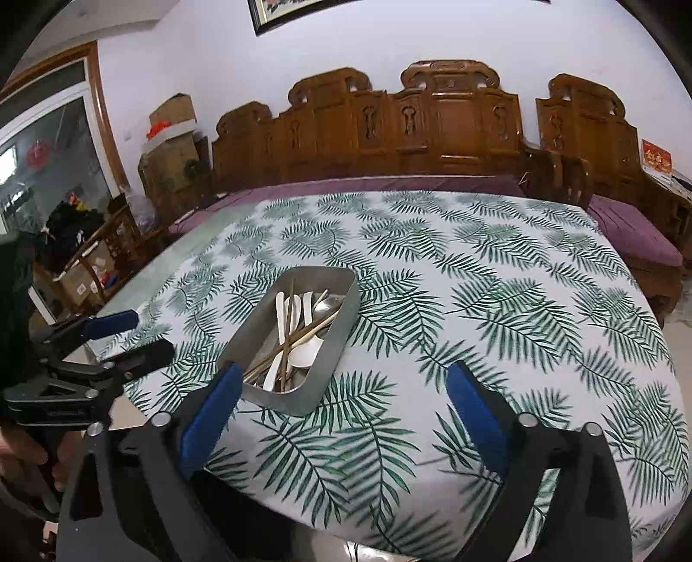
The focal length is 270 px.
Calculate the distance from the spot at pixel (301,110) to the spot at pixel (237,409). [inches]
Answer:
approx 65.2 inches
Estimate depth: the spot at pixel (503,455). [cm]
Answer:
About 6.3 centimeters.
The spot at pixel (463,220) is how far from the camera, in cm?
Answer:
Estimated at 55.5 centimeters.
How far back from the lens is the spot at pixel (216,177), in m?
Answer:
1.839 meters, roughly.
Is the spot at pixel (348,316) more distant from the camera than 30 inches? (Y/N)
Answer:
N
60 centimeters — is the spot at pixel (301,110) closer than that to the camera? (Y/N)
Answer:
N
